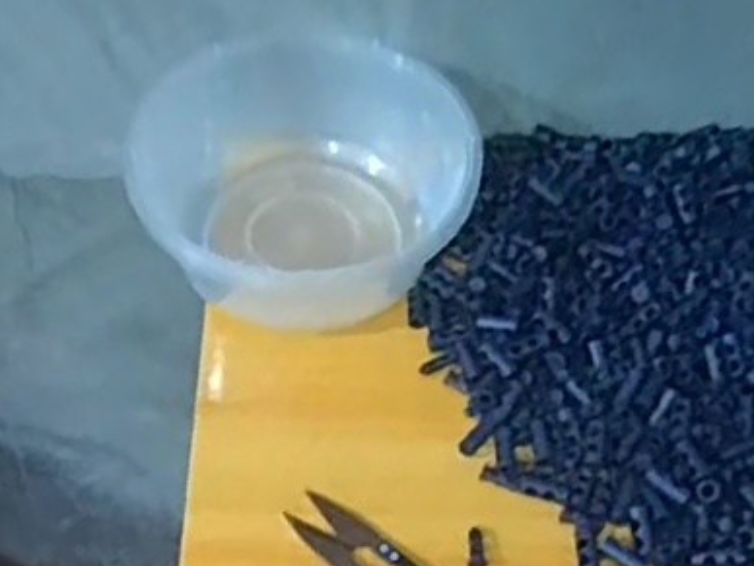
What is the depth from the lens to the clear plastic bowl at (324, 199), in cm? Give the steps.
Edges: (124, 180), (480, 180)
Actual span parallel to the image plane ≈ 15.0 cm
Span in pixels = 480 - 124 = 356 px
Focal length ≈ 1160 px
Depth = focal length × actual span / span in pixels = 1160 × 15.0 / 356 = 48.9 cm
